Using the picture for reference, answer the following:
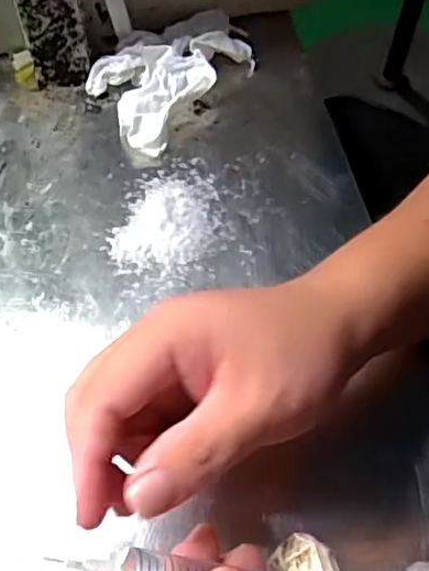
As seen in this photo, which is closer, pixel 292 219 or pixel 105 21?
pixel 292 219

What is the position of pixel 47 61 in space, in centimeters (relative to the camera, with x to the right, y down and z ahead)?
(-11.3, -15.3, 42.5)

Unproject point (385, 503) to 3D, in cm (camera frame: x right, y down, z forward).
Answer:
(7.8, 9.9, 31.3)

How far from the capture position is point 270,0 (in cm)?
47.0

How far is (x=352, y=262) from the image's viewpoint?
0.930 feet

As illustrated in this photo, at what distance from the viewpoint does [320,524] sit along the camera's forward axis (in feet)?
1.019

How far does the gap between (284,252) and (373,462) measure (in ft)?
0.412

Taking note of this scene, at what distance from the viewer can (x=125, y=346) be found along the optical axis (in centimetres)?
23.5

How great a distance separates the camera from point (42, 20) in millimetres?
397

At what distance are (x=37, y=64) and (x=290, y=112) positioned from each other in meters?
0.174

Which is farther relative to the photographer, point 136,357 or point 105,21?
point 105,21

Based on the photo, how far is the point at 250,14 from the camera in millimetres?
472

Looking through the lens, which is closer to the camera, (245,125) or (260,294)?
(260,294)

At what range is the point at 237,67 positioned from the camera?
17.78 inches

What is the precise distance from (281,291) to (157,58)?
0.245m

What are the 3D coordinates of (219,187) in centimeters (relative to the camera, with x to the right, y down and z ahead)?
(0.3, -6.1, 40.2)

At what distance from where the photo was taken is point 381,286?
0.269m

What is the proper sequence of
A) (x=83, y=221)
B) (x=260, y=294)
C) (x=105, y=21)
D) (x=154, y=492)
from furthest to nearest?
(x=105, y=21) > (x=83, y=221) > (x=260, y=294) > (x=154, y=492)

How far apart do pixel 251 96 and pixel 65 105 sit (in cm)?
12.8

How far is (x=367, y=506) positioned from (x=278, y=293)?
0.123m

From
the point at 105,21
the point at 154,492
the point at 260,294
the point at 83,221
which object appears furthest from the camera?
the point at 105,21

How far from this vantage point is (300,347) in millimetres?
234
